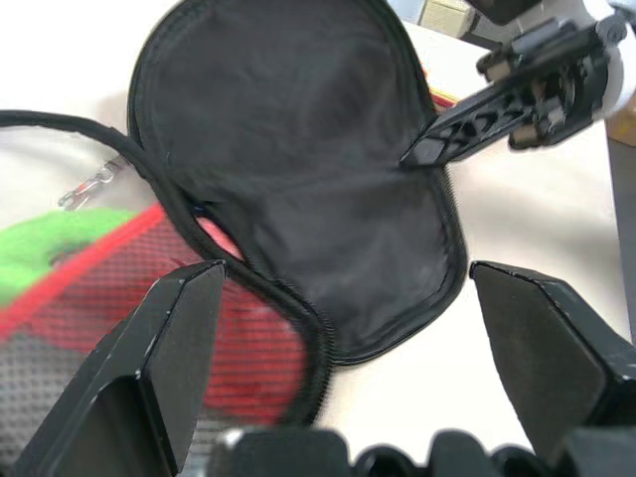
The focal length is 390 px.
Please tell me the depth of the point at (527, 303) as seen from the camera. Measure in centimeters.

Around 7.9 cm.

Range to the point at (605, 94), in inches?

Around 7.8 in.

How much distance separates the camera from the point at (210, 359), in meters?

Around 0.088 m.

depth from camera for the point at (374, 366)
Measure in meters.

Around 0.184 m.

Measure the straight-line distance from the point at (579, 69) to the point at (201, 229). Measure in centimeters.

Around 20.5 cm.

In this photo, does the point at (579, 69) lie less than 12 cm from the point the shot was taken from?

No.

